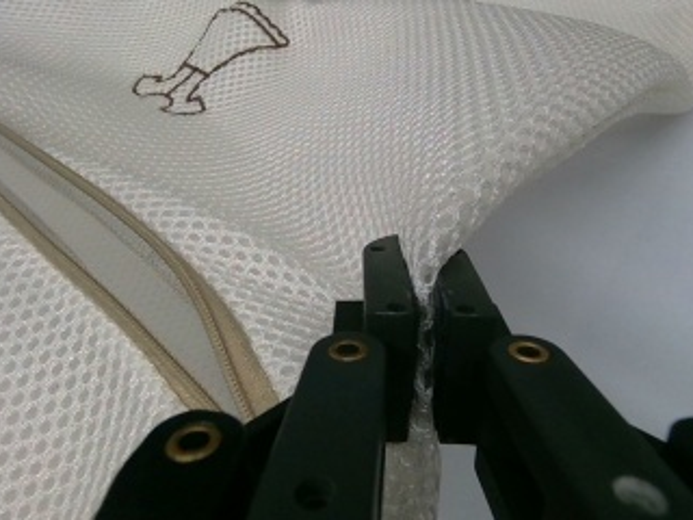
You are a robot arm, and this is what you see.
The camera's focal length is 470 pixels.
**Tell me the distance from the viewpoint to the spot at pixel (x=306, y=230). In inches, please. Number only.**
6.1

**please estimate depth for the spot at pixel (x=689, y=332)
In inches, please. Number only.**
6.5

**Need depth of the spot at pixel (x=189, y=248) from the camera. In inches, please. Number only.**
5.5

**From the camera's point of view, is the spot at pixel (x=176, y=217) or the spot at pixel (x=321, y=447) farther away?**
spot at pixel (x=176, y=217)

